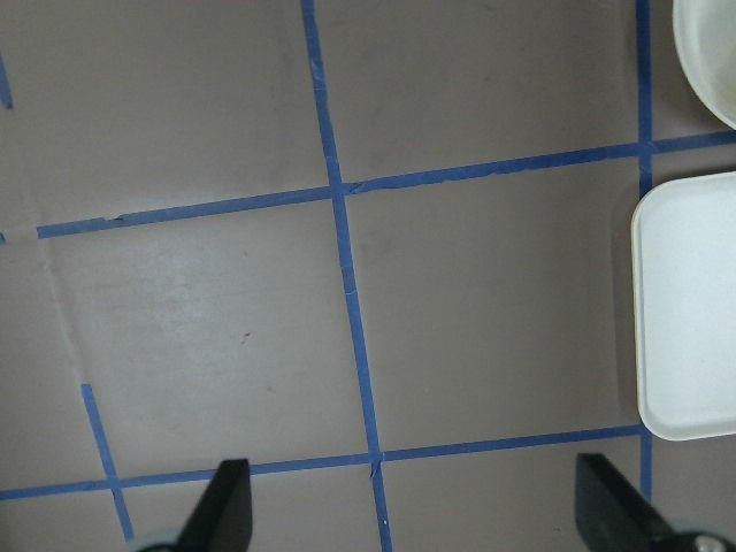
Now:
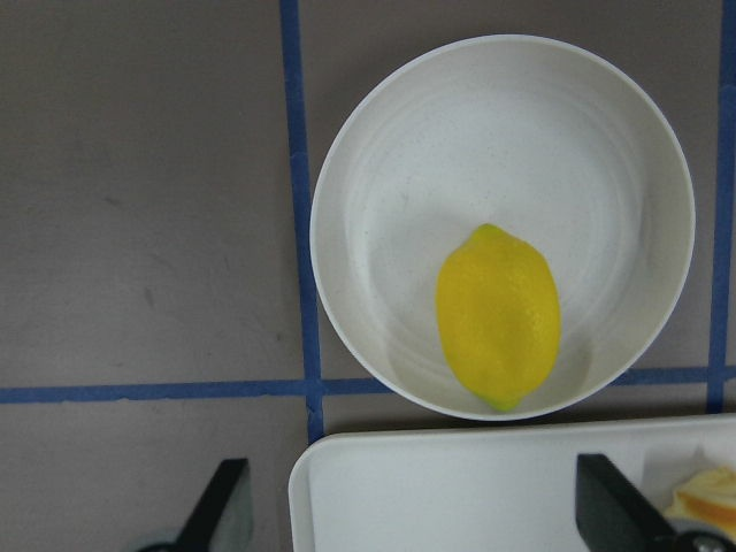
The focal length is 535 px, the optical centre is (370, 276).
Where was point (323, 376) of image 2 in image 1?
[654, 138]
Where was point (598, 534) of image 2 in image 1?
on the gripper
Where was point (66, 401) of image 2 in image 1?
[446, 181]
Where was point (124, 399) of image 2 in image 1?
[493, 174]
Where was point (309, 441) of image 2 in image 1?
[640, 194]
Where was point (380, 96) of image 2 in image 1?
out of view
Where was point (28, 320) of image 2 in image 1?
[418, 115]
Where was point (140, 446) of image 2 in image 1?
[505, 212]
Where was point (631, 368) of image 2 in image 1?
out of view
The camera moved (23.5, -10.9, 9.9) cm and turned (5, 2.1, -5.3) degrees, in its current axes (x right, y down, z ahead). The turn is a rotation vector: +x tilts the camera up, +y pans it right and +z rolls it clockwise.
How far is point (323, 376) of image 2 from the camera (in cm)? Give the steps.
Same point in image 1: (654, 138)
Lens distortion: small
Without the rotation = (654, 138) rotated by (-5, -2.1, 5.3) degrees = (634, 214)
Disparity in x = 634 − 323 = 311 px
Pixels from centre = 634 − 370 = 264 px
Depth = (focal length × move right − pixels from centre × move ahead) ÷ disparity = (535 × 23.5 − 264 × 9.9) ÷ 311 = (12572.5 − 2613.6) ÷ 311 = 9958.9 ÷ 311 = 32.0 cm
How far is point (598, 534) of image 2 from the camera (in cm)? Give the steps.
Same point in image 1: it moves with the camera, so can't triangulate
Depth ≈ 13.1 cm
